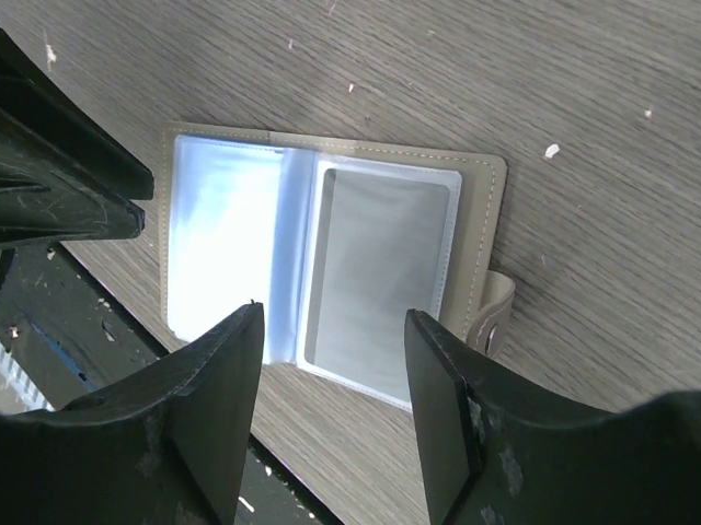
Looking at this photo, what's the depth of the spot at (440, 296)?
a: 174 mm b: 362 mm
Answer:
a
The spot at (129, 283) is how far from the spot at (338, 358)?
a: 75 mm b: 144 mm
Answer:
b
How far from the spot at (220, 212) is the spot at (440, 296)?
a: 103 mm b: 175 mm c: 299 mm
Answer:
a
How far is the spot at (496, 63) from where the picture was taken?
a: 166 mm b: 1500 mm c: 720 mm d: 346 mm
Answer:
a
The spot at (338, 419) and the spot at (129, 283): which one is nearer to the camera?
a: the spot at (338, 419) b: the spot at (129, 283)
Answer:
a
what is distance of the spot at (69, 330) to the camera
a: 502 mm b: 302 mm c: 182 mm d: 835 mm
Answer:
b
